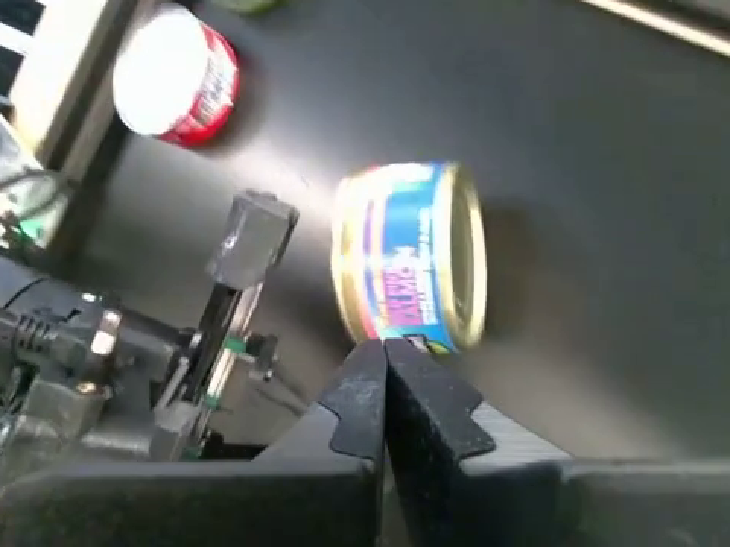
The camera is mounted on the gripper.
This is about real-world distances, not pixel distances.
range the spot at pixel 344,90 to the spot at pixel 288,177	6.3cm
the red-labelled can near 175,76 distance to camera	31.6cm
camera range to the spot at pixel 669,134	22.0cm
